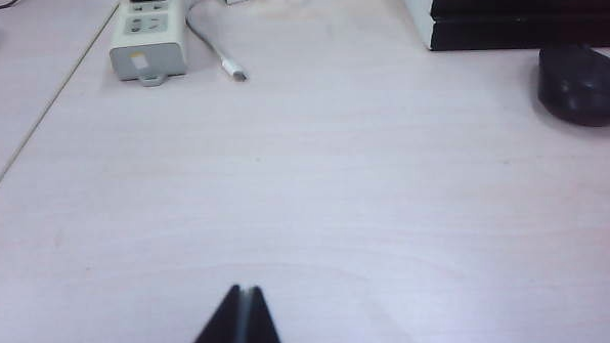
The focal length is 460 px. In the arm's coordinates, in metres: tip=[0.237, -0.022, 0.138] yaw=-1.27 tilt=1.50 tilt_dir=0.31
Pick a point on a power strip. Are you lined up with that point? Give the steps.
Power strip: at (145, 30)
Going straight down, the gripper lands: below the picture
Offset right in the picture: about -0.115 m
Offset up in the picture: about 0.286 m
Picture right, in the arm's axes = (cos(yaw), sin(yaw)) = (cos(-1.27), sin(-1.27)) = (0.296, -0.955)
Picture up, in the arm's axes = (-sin(yaw), cos(yaw)) = (0.955, 0.296)
Move = offset right * picture right + offset up * picture up = -0.115 * (0.296, -0.955) + 0.286 * (0.955, 0.296) = (0.239, 0.194) m
Goal = tip + move = (0.237, -0.022) + (0.239, 0.194) = (0.476, 0.172) m
Length of the move = sqrt(0.239^2 + 0.194^2) = 0.308 m
Lined up (within 0.02 m)? 0.308 >= 0.02, so no
